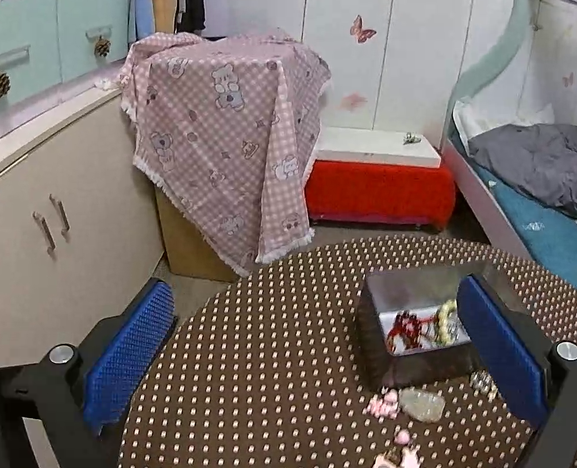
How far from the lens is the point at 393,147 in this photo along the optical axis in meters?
1.508

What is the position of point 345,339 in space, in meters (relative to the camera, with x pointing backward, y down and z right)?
(-0.338, 0.105, 0.054)

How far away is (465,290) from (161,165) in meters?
1.087

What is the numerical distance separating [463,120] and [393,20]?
0.572 m

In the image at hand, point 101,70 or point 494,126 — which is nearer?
point 101,70

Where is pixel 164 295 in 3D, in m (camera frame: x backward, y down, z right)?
(-0.112, 0.021, -0.041)

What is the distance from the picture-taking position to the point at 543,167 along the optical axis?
3.604 ft

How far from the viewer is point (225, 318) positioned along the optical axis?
35.5 cm

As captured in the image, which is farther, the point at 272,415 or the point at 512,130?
the point at 512,130

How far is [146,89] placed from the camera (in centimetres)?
91.2

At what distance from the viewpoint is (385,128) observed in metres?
1.672

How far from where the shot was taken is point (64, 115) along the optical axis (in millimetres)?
670

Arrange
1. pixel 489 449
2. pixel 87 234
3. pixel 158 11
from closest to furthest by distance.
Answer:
pixel 489 449 < pixel 87 234 < pixel 158 11

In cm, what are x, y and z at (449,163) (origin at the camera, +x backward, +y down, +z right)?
(-156.7, -32.6, 77.7)

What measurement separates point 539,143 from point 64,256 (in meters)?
1.736

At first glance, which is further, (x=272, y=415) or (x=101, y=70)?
(x=101, y=70)

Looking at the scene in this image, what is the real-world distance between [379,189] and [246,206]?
0.663 m

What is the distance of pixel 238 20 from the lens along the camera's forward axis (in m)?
1.405

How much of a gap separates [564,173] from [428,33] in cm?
89.2

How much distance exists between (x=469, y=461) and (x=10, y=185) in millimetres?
776

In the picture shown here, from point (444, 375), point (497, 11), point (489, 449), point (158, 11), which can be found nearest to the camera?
point (489, 449)

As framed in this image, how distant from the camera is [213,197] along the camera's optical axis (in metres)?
1.093

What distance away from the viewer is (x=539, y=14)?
3.897 ft
